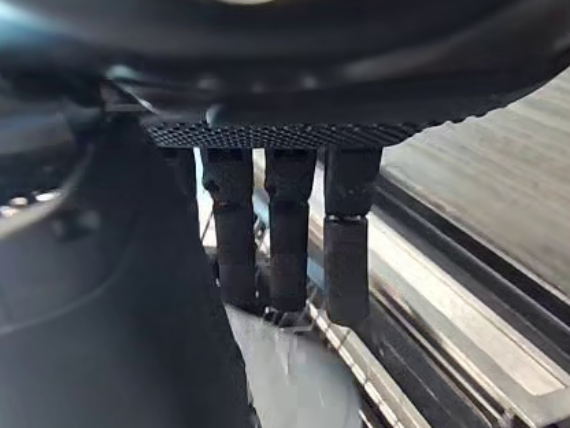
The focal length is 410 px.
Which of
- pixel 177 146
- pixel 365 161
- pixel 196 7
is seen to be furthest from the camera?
pixel 365 161

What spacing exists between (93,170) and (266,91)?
25mm

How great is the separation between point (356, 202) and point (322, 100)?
3.10 inches

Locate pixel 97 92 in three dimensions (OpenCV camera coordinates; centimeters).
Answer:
(-2.5, -1.6, 5.4)

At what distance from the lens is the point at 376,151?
4.87 inches

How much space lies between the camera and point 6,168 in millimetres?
50

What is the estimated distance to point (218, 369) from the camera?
0.070 meters

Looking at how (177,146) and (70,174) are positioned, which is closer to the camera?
(70,174)

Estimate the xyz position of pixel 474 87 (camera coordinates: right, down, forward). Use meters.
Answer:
(0.028, -0.019, 0.062)

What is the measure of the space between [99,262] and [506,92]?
65mm

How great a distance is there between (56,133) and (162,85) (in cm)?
1.4

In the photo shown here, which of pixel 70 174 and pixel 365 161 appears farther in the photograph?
pixel 365 161

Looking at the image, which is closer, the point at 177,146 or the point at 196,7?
the point at 196,7

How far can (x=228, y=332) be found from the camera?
0.245 feet

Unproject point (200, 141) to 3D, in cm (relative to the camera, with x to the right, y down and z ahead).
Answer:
(-1.7, -1.5, 8.3)

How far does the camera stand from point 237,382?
0.077 metres

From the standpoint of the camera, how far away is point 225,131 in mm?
79

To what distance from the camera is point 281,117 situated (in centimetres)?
6.2

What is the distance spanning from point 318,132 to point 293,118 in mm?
17

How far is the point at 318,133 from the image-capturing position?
81mm

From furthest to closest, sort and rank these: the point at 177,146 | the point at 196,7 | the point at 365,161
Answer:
the point at 365,161 → the point at 177,146 → the point at 196,7

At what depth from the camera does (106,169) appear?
53mm

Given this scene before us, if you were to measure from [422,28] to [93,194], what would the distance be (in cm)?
4.7
